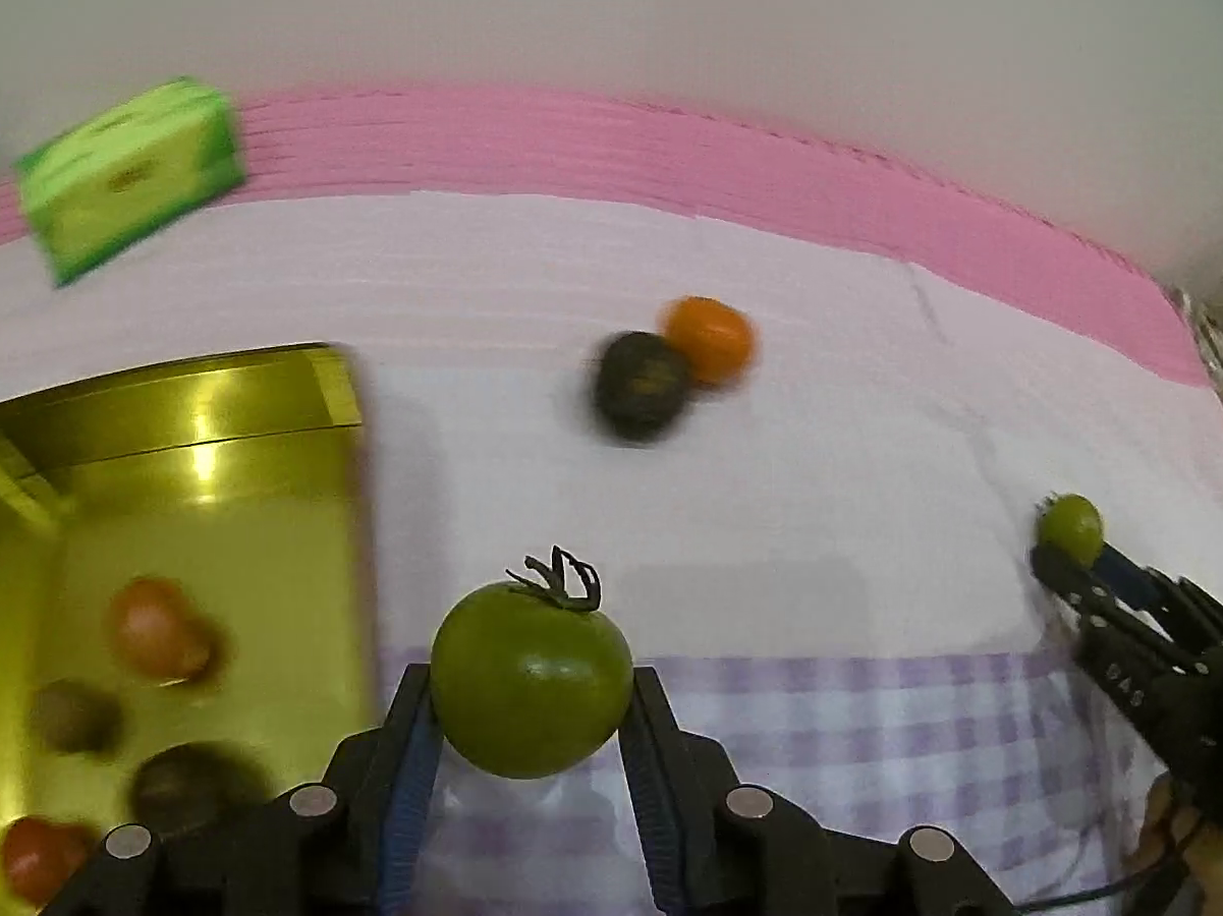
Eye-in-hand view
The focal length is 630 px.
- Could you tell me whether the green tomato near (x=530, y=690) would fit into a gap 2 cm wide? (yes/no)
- no
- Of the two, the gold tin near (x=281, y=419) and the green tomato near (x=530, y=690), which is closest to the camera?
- Comparing the gold tin near (x=281, y=419) with the green tomato near (x=530, y=690), the nearer to the camera is the green tomato.
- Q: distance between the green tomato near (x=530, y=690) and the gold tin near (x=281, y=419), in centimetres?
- Measured in 3D, the distance from the green tomato near (x=530, y=690) to the gold tin near (x=281, y=419) is 15.8 cm.
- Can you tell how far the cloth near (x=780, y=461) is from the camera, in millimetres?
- The distance between the lens and the cloth near (x=780, y=461) is 237 mm.
